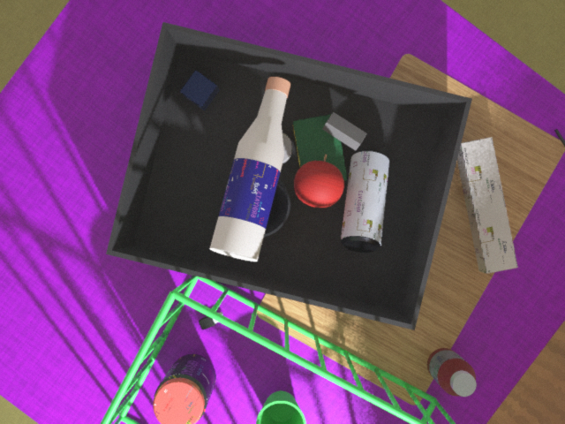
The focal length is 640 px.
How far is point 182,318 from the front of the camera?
3.042ft

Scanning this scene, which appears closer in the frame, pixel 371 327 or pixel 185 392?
pixel 185 392

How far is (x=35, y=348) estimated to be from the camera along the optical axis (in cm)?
92.7

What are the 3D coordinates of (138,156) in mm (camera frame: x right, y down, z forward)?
(-185, -71, 821)

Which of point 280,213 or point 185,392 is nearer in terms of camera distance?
point 185,392

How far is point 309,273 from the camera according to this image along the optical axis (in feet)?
3.025

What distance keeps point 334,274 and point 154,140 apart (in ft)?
1.040

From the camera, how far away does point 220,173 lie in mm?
921

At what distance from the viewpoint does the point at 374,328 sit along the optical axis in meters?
0.926

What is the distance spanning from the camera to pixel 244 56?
85.8 centimetres

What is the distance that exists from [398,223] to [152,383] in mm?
425

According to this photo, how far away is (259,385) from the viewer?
0.928 metres

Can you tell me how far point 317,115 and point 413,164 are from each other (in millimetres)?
156

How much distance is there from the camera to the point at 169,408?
790 mm

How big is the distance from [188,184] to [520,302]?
1.672 ft

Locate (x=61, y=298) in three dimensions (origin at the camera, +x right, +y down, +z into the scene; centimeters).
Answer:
(-32.0, 12.5, 92.7)
